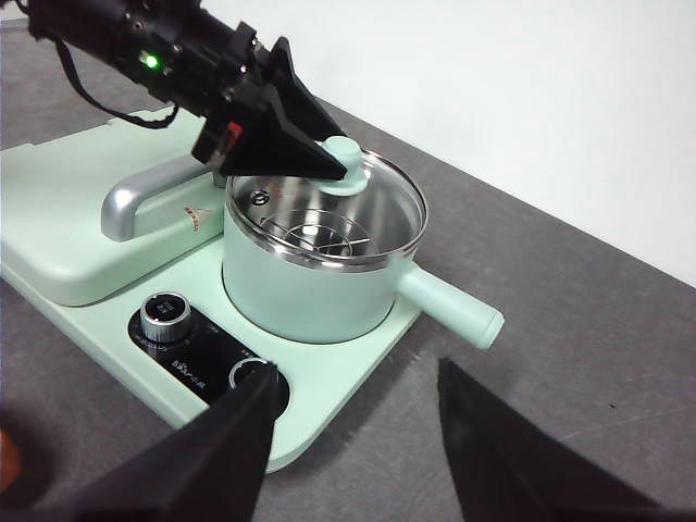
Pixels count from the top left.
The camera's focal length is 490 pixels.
What's the z-distance of the spot at pixel (671, 237) from the camera, in mm? Digits only.
655
What's the z-distance of the lid at (327, 208) from the camera, in mm? Digits only.
427
What's the z-distance of the spot at pixel (397, 171) from the camera, in mm? Digits only.
419
What's the z-distance of the spot at pixel (128, 228) from the camera, in mm? Digits only.
369
What's the z-distance of the spot at pixel (324, 164) from the camera, in mm? Digits only.
335
What's the z-distance of the spot at pixel (283, 499) from the camera, in mm? Digits only.
346
What is the true 3D distance from the lid at (327, 208) to the spot at pixel (324, 164), in mm? Digits only.
95
